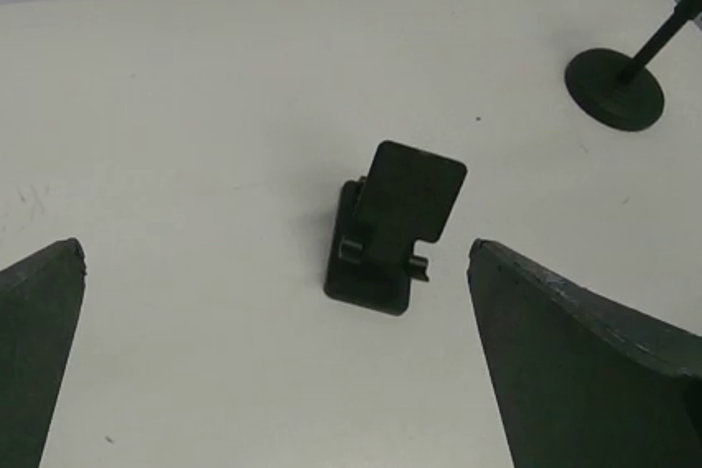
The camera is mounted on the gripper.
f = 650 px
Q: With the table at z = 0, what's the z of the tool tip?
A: 336 mm
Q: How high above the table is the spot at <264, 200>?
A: 0 mm
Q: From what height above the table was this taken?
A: 468 mm
